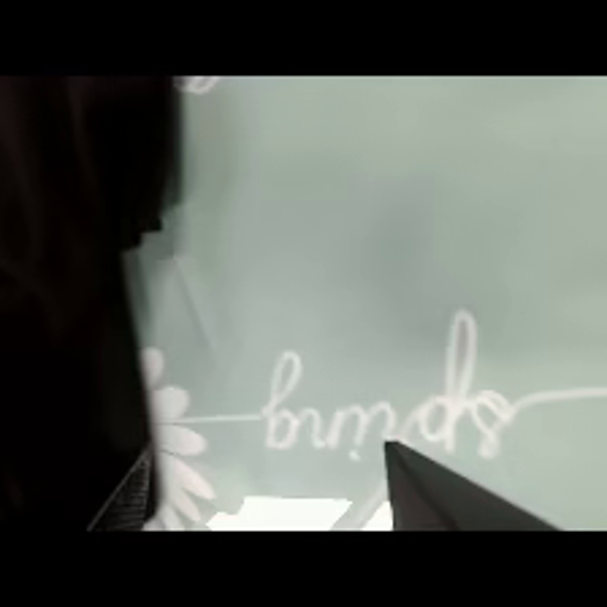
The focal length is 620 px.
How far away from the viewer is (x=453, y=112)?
0.552 feet

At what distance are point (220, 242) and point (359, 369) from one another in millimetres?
70

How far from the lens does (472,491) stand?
152mm

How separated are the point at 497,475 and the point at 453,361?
1.60 inches

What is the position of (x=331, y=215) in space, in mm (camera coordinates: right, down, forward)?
(22, -39, 200)

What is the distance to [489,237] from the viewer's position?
6.87 inches

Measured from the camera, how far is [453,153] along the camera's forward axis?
172 mm

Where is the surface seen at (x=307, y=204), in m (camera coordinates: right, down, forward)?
(0.014, -0.044, 0.203)

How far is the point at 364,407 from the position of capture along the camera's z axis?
0.723ft

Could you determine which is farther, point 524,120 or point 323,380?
point 323,380

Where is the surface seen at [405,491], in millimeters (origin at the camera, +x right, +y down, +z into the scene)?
(40, 43, 175)

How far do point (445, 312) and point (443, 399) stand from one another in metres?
0.03

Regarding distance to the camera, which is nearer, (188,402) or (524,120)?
(524,120)

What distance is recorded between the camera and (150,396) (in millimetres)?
290

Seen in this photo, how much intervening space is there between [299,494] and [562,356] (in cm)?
12.1

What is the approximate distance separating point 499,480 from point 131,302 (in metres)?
0.17

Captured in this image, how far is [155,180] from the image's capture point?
0.24 meters

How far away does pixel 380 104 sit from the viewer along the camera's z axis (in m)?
0.18

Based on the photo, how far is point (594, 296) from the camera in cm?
16.5

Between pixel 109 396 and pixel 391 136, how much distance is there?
182 mm

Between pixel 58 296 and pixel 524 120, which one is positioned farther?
pixel 58 296
